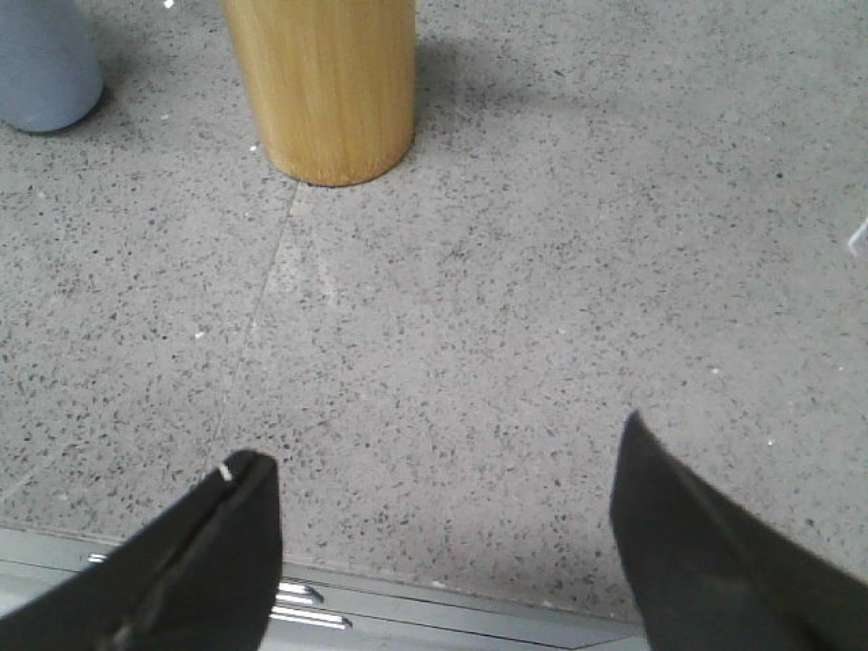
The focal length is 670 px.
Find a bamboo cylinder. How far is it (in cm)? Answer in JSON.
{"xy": [327, 64], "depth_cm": 27.0}
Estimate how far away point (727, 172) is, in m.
0.338
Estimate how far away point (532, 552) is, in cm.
24.6
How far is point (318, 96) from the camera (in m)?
0.284
